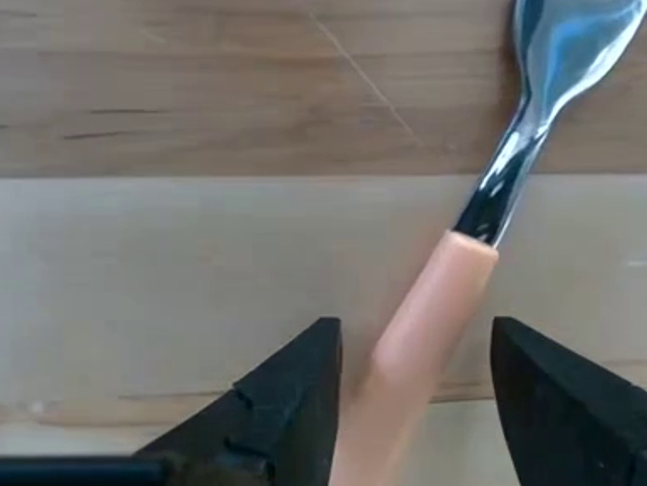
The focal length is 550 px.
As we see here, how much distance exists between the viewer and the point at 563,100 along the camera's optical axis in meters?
0.098

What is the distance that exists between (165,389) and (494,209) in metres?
0.076

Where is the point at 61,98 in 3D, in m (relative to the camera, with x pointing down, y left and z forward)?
(-0.023, 0.042, 0.092)

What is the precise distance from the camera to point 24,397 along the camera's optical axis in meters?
0.112

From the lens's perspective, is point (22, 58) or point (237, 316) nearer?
point (22, 58)

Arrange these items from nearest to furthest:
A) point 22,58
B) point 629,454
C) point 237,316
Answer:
point 629,454
point 22,58
point 237,316

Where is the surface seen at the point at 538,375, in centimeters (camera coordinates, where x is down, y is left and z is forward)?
(2.0, -3.3, 8.0)

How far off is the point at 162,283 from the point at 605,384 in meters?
0.078

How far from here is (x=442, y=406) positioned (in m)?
0.124

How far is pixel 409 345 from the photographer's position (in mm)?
110

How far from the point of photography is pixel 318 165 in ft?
0.326

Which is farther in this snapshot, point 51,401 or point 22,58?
point 51,401

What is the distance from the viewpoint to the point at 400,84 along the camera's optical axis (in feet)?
0.311

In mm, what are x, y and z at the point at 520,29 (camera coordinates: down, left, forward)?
(-37, -34, 93)

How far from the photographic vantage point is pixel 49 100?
92 mm

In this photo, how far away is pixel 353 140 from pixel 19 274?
65 millimetres

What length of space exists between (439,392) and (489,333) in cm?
1.8

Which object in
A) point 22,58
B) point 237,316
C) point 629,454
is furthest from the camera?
point 237,316

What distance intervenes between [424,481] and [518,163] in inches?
3.19

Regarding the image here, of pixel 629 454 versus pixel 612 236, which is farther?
pixel 612 236

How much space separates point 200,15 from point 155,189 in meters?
0.030

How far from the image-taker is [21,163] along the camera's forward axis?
0.312 ft

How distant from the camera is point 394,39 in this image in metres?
0.092
